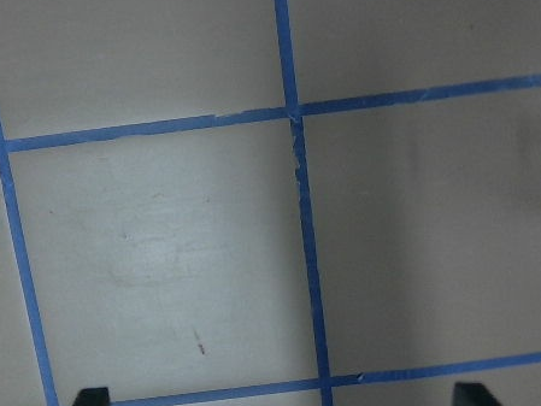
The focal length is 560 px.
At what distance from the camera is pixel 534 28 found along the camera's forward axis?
444 mm

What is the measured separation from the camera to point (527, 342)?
1.627 feet

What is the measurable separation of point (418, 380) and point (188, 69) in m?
0.331

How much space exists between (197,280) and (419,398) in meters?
0.223

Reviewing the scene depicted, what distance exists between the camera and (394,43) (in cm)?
44.1

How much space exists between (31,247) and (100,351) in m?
0.108

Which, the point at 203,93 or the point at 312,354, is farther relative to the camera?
the point at 312,354

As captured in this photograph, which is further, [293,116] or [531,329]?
[531,329]

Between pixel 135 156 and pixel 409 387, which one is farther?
pixel 409 387

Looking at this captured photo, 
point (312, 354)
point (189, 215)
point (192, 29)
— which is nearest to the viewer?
point (192, 29)

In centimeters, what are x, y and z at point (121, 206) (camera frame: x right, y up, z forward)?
(-12.4, -0.3, 45.6)

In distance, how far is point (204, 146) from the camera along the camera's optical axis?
450 mm

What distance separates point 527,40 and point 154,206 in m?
0.322

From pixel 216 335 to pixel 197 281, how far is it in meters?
0.052

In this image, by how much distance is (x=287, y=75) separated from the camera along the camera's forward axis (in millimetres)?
442

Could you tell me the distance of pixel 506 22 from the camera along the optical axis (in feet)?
1.452

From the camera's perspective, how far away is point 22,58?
16.90 inches

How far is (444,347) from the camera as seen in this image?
0.494 meters

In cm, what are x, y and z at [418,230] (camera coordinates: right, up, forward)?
(12.2, -2.3, 47.2)

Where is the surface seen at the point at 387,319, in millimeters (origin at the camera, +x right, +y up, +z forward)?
(99, -100, 486)

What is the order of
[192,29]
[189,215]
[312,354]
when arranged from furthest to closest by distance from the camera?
1. [312,354]
2. [189,215]
3. [192,29]

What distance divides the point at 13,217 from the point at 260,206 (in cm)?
20.6

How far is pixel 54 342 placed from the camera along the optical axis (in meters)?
0.476
